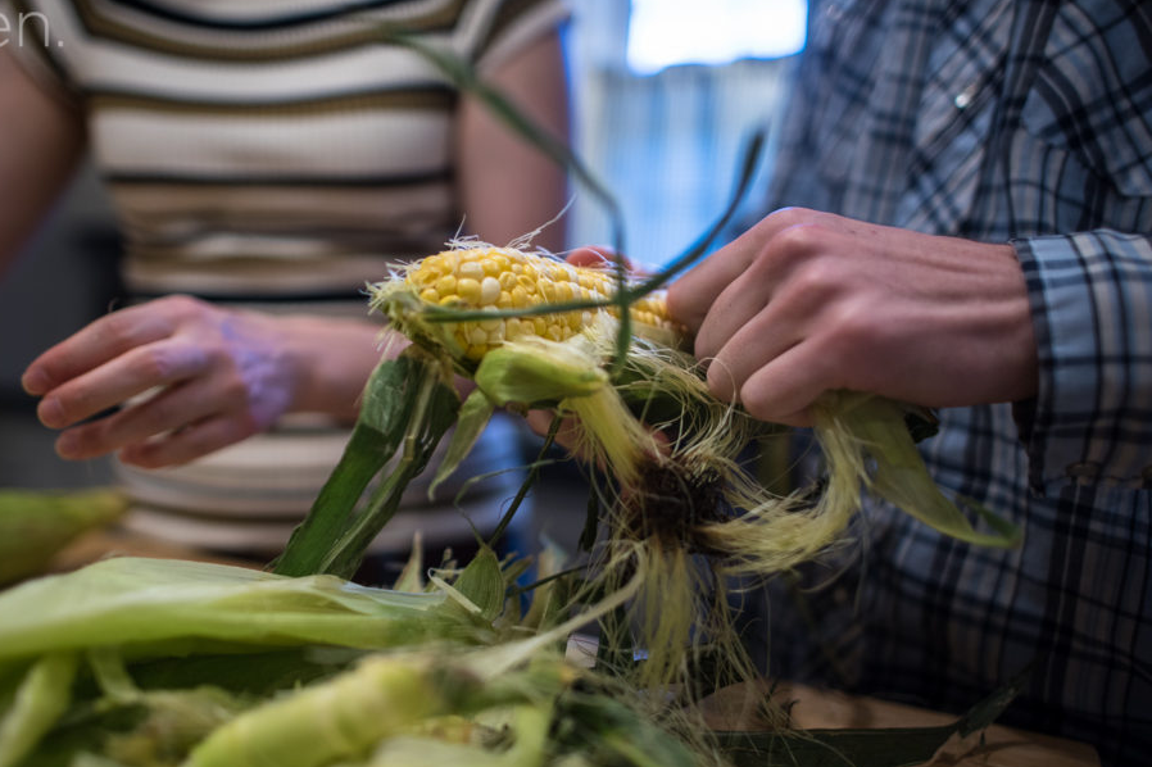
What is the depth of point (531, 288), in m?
0.45
